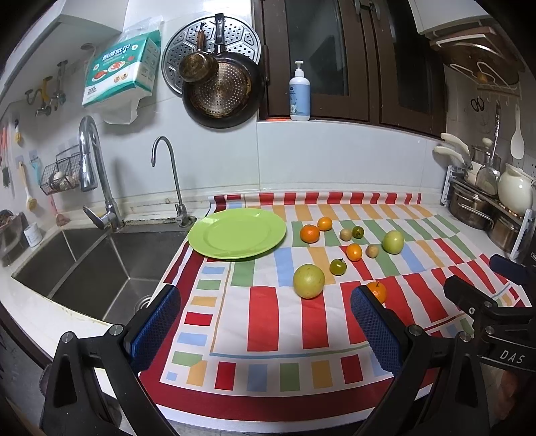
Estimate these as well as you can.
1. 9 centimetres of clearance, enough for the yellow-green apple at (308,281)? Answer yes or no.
yes
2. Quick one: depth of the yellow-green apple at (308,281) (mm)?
Roughly 281 millimetres from the viewpoint.
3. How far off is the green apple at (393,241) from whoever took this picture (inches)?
Roughly 14.3 inches.
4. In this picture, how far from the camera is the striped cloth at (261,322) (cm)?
Maybe 26.5 centimetres.
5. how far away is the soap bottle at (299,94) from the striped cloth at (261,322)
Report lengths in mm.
approx 557 millimetres
